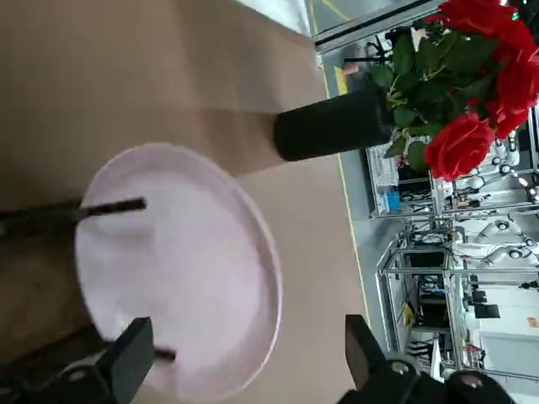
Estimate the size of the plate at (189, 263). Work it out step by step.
True size: about 17.8 cm
Opposite edges: (94, 178), (265, 362)
Apparent size = sqrt((265 - 94)^2 + (362 - 178)^2) = 251 px
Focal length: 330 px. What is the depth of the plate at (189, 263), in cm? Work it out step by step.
Distance from the camera = focal length * true size / apparent size = 330 * 17.8 / 251 = 23.4 cm
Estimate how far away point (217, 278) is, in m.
0.24
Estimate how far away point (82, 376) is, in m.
0.09
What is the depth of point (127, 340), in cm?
11.6
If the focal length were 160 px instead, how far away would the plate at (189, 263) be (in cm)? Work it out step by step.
Distance from the camera = focal length * true size / apparent size = 160 * 17.8 / 251 = 11.3 cm
